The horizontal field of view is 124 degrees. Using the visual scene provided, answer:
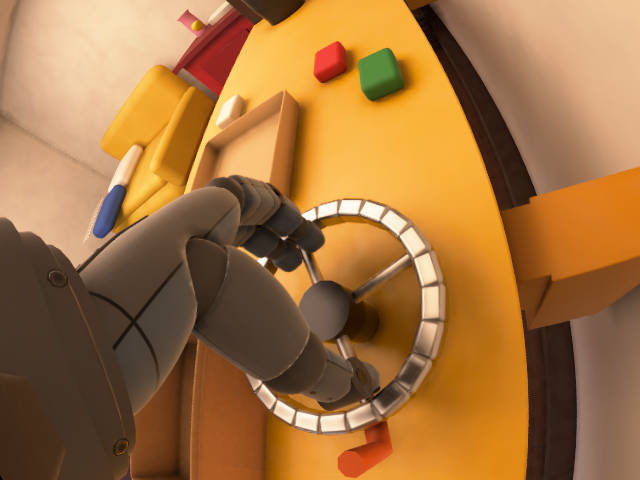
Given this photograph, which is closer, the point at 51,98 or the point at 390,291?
the point at 390,291

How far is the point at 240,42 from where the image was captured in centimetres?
137.1

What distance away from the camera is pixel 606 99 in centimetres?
19.7

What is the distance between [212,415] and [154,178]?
83.37 inches

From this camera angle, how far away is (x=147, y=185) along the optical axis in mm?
1948

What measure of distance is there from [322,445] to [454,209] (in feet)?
0.584

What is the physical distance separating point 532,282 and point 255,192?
0.198 meters

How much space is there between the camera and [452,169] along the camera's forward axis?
0.618 feet

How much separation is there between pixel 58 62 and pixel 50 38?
29.4 cm

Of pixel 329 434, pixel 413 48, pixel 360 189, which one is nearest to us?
pixel 329 434

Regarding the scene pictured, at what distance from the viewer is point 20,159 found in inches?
89.86

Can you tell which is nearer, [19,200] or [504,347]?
[504,347]

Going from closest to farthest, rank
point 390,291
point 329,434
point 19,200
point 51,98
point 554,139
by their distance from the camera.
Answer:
point 329,434 → point 390,291 → point 554,139 → point 51,98 → point 19,200

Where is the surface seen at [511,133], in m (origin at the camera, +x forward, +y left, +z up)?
(0.896, -0.712, 0.396)

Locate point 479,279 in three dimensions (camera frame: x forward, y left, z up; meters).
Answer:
(0.152, -0.091, -0.023)

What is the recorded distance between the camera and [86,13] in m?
1.373

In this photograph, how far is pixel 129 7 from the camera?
4.779 feet

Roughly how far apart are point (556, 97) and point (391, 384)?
0.536 meters

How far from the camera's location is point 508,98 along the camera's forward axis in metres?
0.721

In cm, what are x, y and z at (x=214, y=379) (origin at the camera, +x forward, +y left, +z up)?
(18.1, 7.3, -9.6)

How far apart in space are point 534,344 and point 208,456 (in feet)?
3.128

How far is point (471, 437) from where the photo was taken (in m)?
0.119

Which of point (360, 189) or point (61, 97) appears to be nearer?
point (360, 189)
